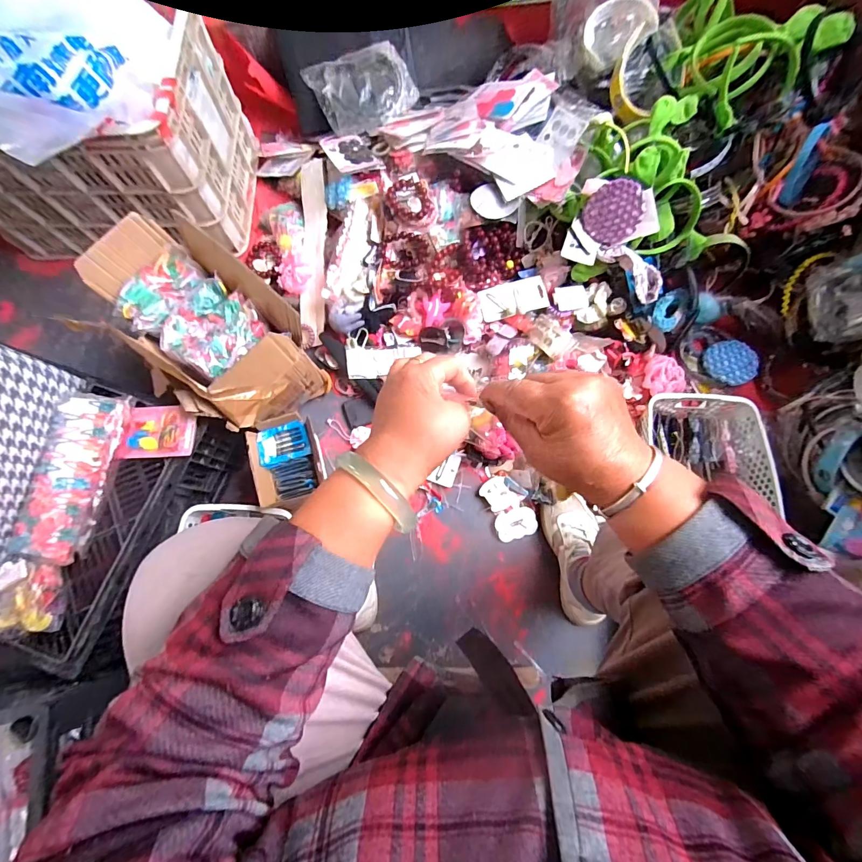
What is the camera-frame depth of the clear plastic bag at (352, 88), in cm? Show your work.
Edges: (320, 109), (406, 66)
Real size parallel to the image plane ≈ 20.5 cm
Apparent size = √((406 - 320)² + (109 - 66)²) = 96 px
Focal length ≈ 400 px
Distance = focal length · real size / apparent size = 400 · 20.5 / 96 = 85.4 cm
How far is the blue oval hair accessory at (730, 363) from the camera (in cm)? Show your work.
Edges: (701, 363), (759, 363)
Real size parallel to the image plane ≈ 11.9 cm
Apparent size = 759 - 701 = 58 px
Distance = focal length · real size / apparent size = 400 · 11.9 / 58 = 82.1 cm
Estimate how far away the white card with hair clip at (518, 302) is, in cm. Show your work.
Edges: (479, 307), (546, 290)
Real size parallel to the image plane ≈ 13.4 cm
Apparent size = √((546 - 479)² + (307 - 290)²) = 69 px
Distance = focal length · real size / apparent size = 400 · 13.4 / 69 = 77.7 cm
